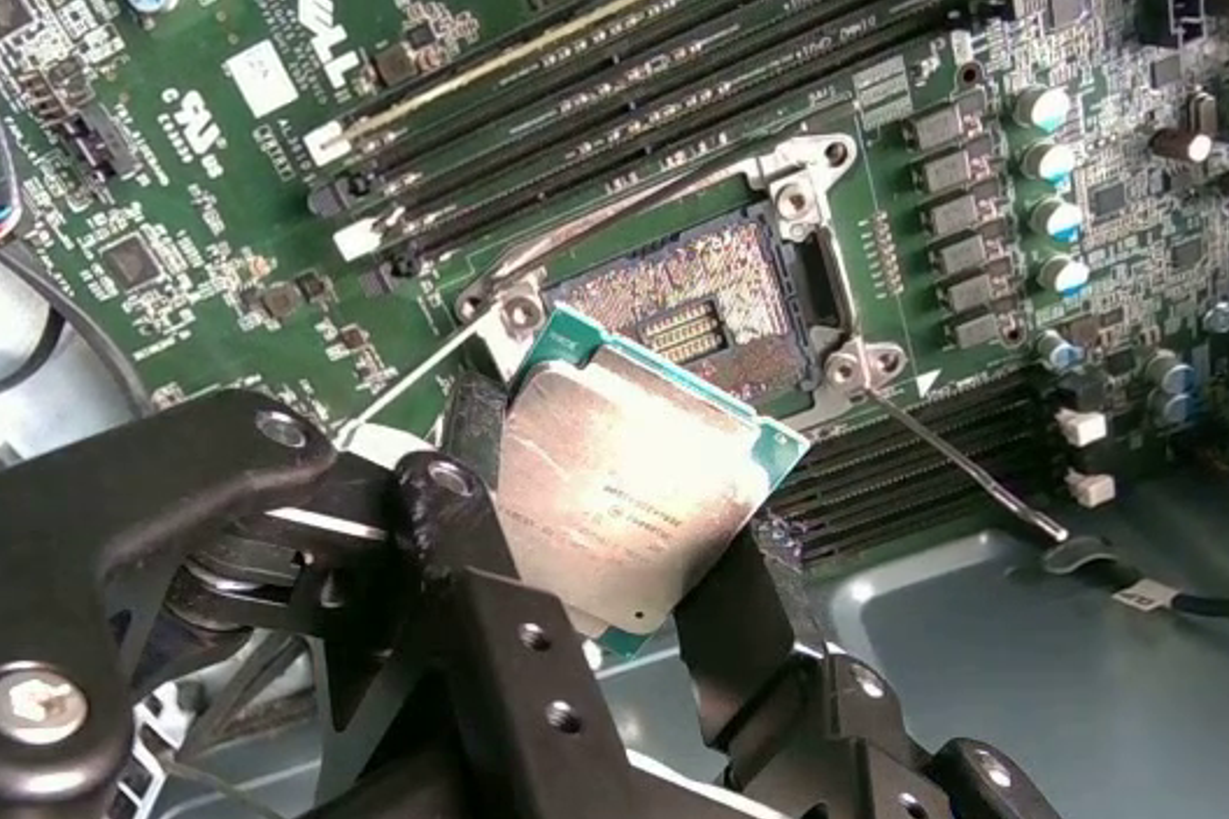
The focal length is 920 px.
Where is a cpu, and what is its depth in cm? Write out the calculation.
Position in the image: (622, 492)
Edges: (504, 423), (727, 548)
Size in the image = √((727 − 504)² + (548 − 423)²) = 256 px
Real size ≈ 4.1 cm
Depth = focal length × real size ÷ size in the image = 920 × 4.1 ÷ 256 = 14.7 cm
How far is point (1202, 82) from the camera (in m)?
0.21
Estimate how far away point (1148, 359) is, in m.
0.24
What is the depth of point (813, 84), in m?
0.21
